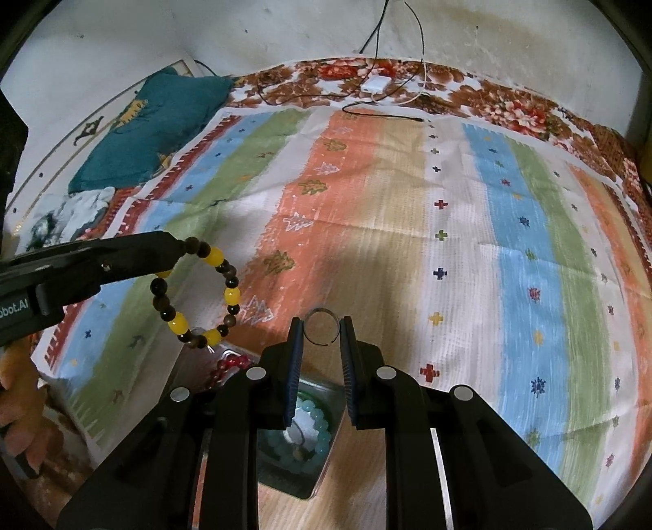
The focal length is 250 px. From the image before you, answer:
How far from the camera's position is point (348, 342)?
3.98 inches

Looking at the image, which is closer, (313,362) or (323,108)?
(313,362)

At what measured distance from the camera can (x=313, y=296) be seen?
270 millimetres

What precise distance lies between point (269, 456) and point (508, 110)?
3.077 ft

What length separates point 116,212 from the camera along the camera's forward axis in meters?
0.44

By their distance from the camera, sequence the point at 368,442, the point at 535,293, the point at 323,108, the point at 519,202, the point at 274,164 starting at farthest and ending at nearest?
the point at 323,108 > the point at 274,164 > the point at 519,202 > the point at 535,293 > the point at 368,442

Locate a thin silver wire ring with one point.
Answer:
(321, 326)

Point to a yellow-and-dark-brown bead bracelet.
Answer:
(195,294)

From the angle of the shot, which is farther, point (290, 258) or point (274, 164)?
point (274, 164)

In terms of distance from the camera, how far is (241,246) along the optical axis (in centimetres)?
32.3

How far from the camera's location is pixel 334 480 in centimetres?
15.7

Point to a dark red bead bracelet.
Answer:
(228, 365)

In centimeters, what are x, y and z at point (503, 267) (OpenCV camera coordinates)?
(22.1, 0.0, 25.4)

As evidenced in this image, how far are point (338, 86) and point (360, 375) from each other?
823mm

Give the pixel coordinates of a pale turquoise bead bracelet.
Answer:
(309,427)

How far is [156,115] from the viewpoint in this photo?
1.774 feet

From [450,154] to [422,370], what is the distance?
1.305ft

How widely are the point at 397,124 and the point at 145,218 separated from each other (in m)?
0.56

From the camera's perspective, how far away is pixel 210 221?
1.171 feet

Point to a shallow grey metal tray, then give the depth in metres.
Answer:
(329, 411), 0.193 metres

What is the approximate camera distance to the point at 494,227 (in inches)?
11.28

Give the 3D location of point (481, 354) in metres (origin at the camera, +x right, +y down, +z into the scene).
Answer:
(0.157, 0.087, 0.205)
